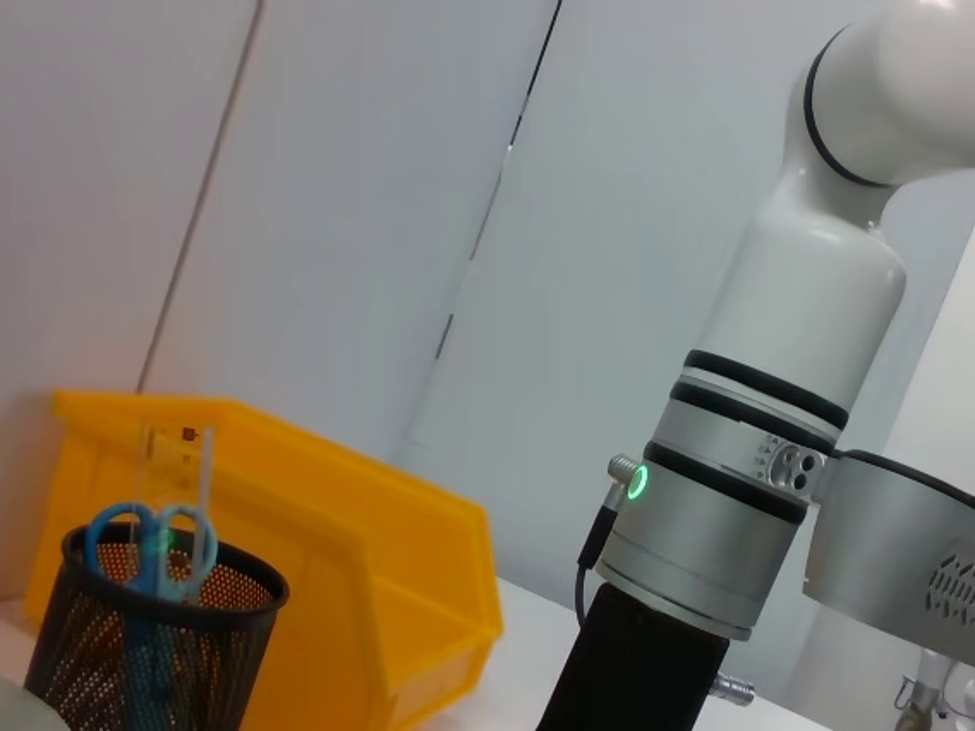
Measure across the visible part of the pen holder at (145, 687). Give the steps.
Actual size ≈ 7.5 cm
Opposite edges: (36, 645), (246, 703)
Apparent size = √((246 − 36)² + (703 − 645)²) = 218 px
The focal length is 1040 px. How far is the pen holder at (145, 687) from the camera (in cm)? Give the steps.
Distance = focal length × actual size ÷ apparent size = 1040 × 7.5 ÷ 218 = 35.8 cm
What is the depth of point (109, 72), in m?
0.489
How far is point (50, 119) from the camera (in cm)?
46.9
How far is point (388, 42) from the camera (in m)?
0.701
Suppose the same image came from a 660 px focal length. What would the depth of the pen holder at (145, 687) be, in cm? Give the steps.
Distance = focal length × actual size ÷ apparent size = 660 × 7.5 ÷ 218 = 22.7 cm
